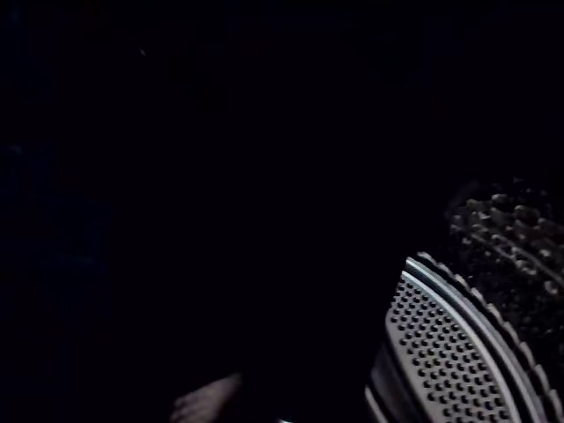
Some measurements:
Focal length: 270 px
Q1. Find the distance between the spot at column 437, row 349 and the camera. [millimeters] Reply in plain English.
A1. Maybe 404mm.

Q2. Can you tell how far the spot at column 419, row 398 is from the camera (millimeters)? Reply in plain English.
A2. About 410mm from the camera.

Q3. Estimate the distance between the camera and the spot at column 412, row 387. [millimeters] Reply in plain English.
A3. About 414mm from the camera.

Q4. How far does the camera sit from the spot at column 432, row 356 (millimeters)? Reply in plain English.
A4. It's about 404mm away.

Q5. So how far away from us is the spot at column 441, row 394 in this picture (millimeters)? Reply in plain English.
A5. 392mm or so.

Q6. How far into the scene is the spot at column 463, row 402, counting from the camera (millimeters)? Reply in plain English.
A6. Roughly 369mm from the viewpoint.

